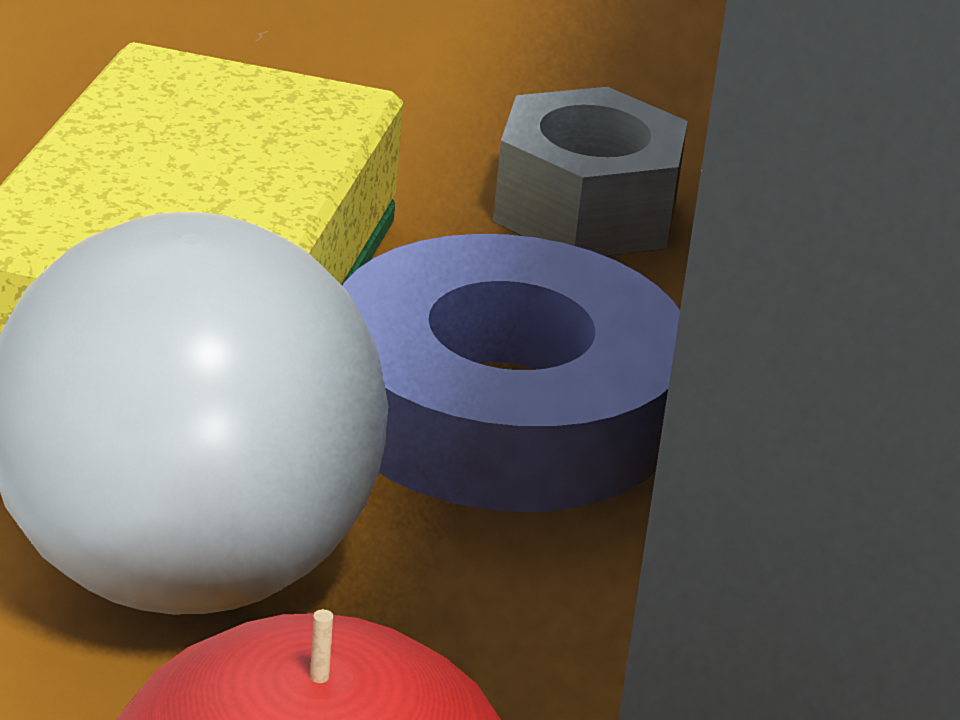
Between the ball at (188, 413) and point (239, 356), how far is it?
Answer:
Around 1.2 cm
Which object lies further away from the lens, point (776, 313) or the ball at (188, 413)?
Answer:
The ball at (188, 413)
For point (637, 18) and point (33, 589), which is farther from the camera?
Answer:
Point (637, 18)
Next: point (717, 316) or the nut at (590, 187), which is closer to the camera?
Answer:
Point (717, 316)
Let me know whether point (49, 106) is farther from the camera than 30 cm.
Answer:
Yes
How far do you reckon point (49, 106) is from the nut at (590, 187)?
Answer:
Around 13.3 cm
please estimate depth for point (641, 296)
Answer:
Around 48.8 cm
